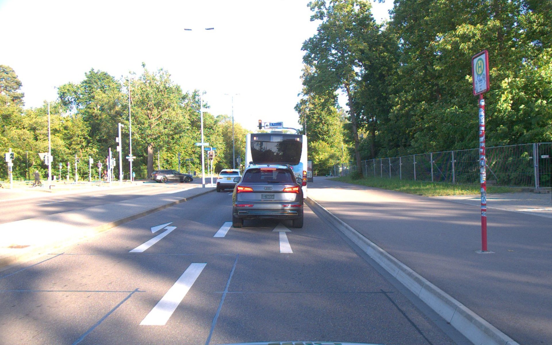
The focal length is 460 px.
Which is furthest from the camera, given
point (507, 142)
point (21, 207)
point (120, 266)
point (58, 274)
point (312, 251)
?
point (507, 142)

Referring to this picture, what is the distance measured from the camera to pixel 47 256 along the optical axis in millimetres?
8088

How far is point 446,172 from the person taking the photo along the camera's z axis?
30558 millimetres

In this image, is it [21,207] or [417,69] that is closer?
[21,207]

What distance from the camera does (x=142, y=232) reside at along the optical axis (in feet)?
36.4

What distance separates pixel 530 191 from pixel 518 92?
5880mm

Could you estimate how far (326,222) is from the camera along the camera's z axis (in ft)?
44.5

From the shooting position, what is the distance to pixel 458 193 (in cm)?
2047

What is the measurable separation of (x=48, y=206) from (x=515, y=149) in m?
21.8

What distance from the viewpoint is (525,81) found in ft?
76.3

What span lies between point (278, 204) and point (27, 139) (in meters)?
78.4

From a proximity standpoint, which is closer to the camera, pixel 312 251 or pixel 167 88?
pixel 312 251

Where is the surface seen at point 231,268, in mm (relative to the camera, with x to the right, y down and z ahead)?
(-759, 1461, 7245)

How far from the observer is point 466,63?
27.2 m

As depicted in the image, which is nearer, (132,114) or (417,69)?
(417,69)

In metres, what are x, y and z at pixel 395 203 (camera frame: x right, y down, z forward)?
(4.24, 1.18, 17.19)

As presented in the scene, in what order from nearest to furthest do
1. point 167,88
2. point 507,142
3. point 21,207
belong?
point 21,207
point 507,142
point 167,88

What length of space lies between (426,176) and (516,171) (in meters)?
11.9

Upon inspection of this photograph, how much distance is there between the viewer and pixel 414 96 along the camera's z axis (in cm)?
3491

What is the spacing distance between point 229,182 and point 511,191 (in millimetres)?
17852

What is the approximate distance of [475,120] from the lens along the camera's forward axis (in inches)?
953

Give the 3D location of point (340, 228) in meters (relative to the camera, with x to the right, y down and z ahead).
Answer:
(1.58, 1.47, 12.17)

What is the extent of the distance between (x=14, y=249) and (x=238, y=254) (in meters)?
3.77
